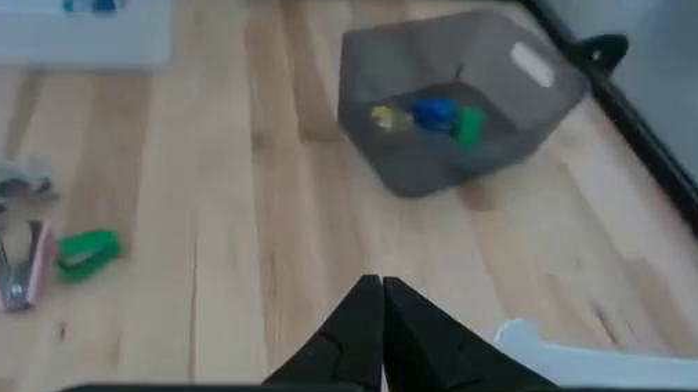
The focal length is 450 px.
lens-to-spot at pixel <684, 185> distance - 0.442 meters.
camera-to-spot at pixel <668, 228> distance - 0.423 meters.
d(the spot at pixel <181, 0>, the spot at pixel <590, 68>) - 0.493 meters.
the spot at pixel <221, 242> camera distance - 0.325 meters.
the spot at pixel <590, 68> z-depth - 0.562 meters.
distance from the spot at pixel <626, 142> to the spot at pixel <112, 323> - 0.522 meters.
